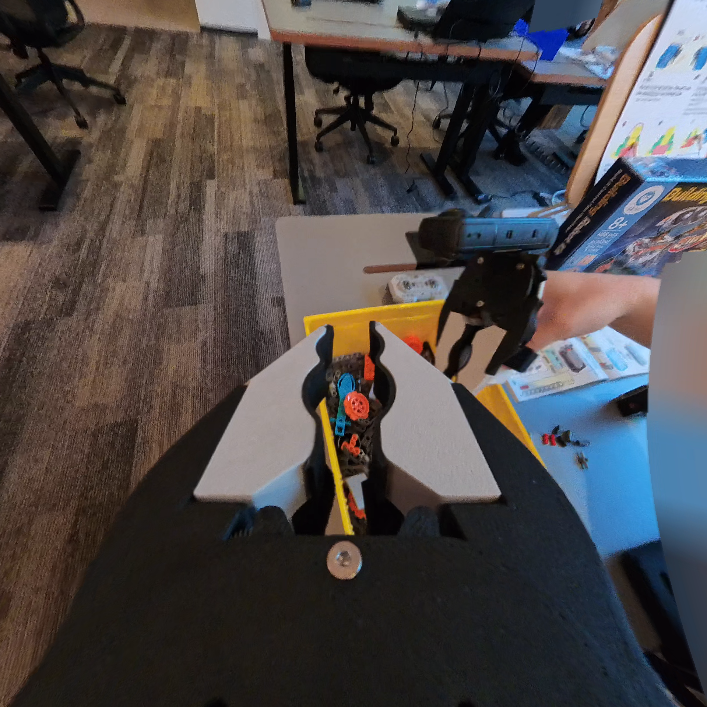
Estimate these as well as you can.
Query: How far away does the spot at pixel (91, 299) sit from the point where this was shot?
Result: Depth: 50.9 inches.
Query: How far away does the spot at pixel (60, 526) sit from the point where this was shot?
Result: Depth: 34.4 inches.
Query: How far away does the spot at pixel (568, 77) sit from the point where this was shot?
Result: Depth: 57.2 inches.
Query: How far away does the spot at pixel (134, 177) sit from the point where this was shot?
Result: Depth: 69.3 inches.
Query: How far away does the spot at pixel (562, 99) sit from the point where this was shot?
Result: Depth: 62.4 inches.
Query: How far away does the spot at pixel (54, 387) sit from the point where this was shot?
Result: Depth: 42.7 inches.
